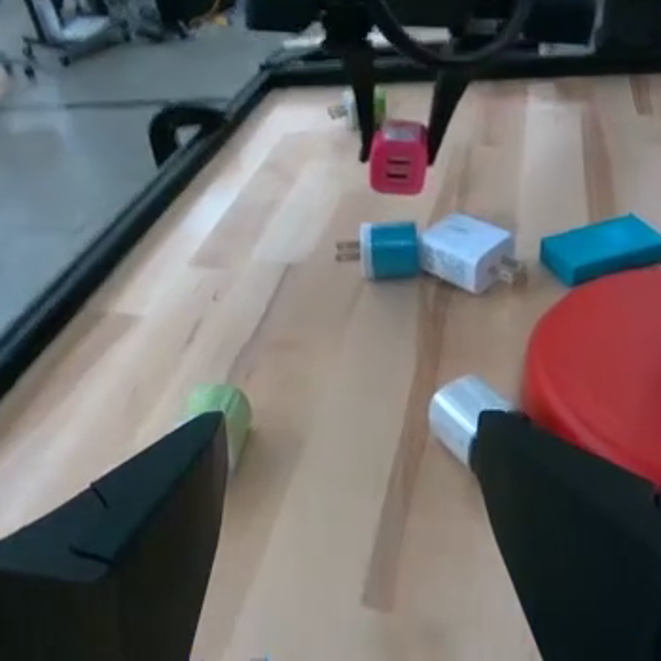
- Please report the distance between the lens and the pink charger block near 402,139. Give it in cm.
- 35.4 cm
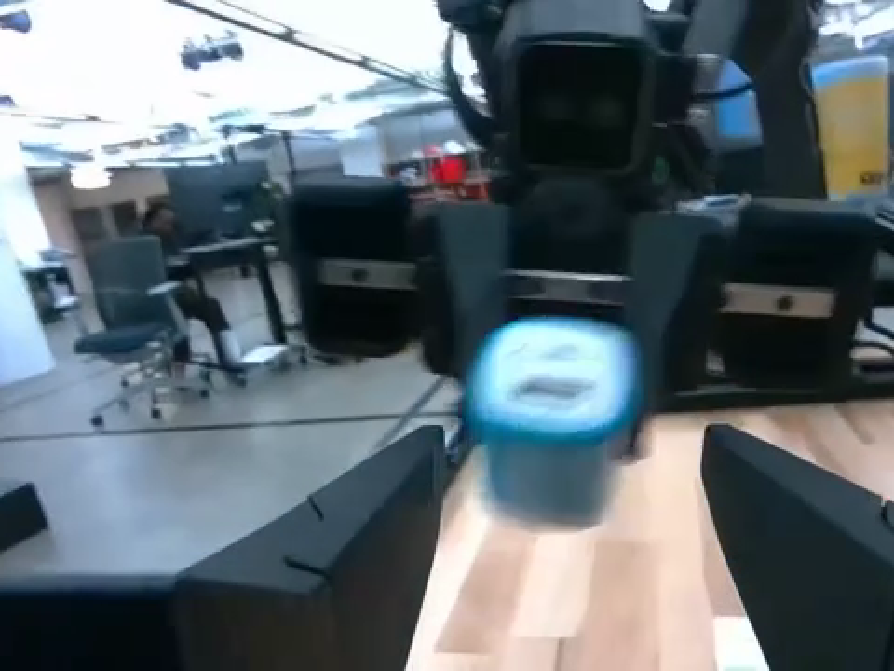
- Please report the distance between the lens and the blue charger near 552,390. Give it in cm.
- 11.5 cm
